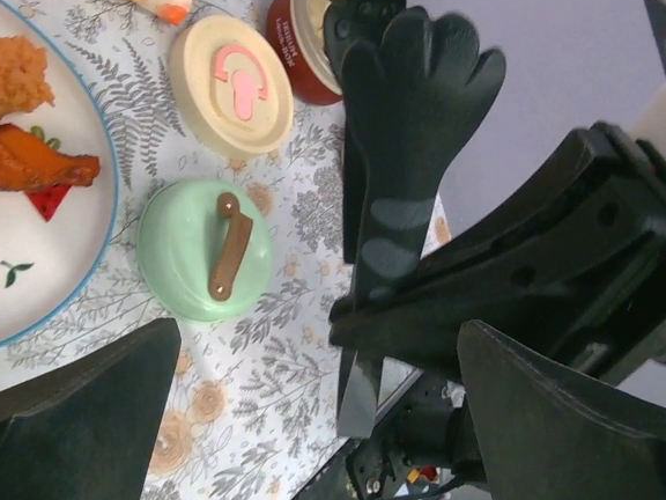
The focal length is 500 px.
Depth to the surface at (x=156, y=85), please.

The scene depth at the surface at (x=156, y=85) is 37.1 cm.

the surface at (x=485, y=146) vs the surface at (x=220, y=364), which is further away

Of the surface at (x=485, y=146) and the surface at (x=220, y=364), the one farther from the camera is the surface at (x=485, y=146).

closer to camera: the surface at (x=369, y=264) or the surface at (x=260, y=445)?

Looking at the surface at (x=369, y=264) and the surface at (x=260, y=445), the camera sits closer to the surface at (x=369, y=264).

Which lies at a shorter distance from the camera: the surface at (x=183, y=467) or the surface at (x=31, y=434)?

Between the surface at (x=183, y=467) and the surface at (x=31, y=434), the lens is nearest to the surface at (x=31, y=434).

